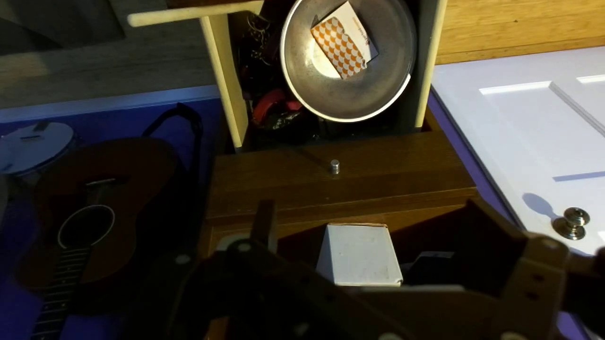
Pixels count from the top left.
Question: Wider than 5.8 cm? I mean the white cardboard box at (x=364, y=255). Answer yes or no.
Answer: yes

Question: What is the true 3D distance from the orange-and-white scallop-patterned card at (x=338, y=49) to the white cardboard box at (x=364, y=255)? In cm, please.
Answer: 30.9 cm

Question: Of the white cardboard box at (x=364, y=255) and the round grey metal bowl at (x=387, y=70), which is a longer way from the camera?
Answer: the round grey metal bowl

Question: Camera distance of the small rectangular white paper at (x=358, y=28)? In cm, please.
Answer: 52.5 cm

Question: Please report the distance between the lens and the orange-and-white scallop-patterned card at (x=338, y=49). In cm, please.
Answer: 53.0 cm

